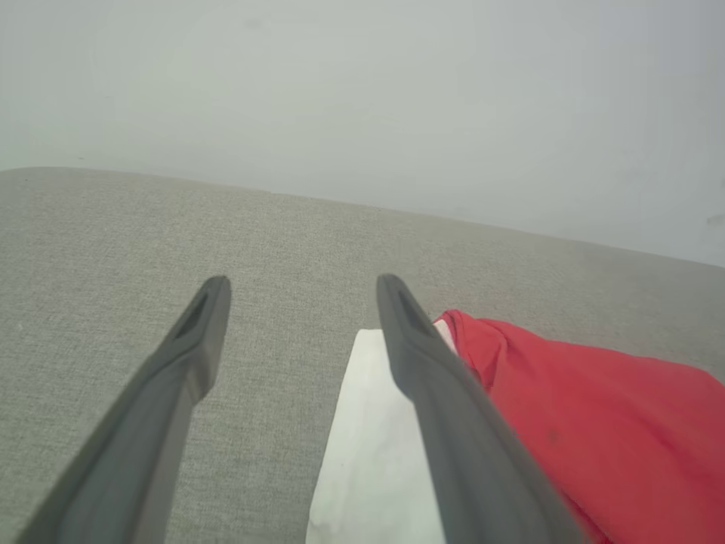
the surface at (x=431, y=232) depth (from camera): 0.424 m.
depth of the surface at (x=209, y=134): 0.535 m.
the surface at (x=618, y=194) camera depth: 0.670 m.
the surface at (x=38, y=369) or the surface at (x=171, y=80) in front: The surface at (x=38, y=369).
